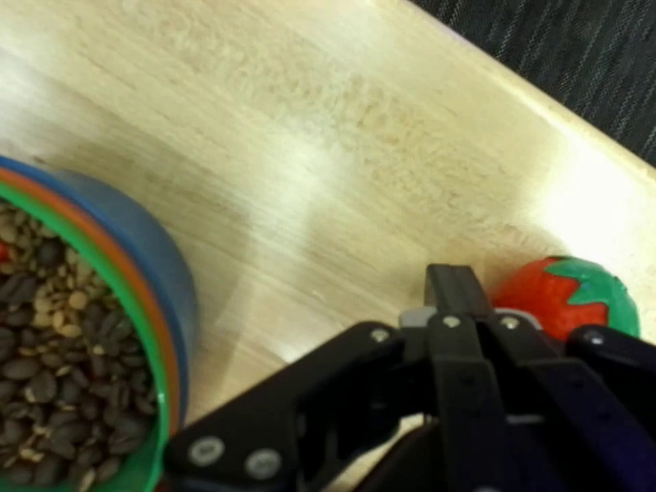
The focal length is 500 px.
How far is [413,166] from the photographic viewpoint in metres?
0.168

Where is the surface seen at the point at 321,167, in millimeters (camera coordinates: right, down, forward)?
(-2, -27, 171)

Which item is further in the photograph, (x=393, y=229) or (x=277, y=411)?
(x=393, y=229)

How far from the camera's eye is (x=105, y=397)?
0.163m

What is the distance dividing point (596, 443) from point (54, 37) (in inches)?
7.31

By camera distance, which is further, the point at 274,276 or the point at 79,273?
the point at 274,276

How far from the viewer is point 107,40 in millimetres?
166

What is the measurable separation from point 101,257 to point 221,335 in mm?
81

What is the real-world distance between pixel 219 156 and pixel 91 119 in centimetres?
4.4

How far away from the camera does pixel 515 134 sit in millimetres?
163

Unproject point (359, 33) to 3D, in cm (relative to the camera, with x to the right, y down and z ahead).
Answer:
(1.0, -6.8, 15.9)

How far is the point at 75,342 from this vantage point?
16.4 cm

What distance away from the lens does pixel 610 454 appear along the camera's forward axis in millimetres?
73

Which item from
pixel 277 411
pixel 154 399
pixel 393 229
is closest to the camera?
pixel 277 411

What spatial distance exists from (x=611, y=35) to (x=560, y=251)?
3.695 ft

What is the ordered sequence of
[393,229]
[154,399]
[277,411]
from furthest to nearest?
[393,229], [154,399], [277,411]

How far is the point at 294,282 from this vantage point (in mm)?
183

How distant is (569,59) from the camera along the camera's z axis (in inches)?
42.23

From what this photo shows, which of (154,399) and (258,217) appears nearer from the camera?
(154,399)

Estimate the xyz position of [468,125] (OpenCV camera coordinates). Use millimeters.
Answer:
(47, -40, 163)

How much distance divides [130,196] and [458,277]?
0.115m

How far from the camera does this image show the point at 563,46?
1.067m

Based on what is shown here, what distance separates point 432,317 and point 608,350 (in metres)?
0.041
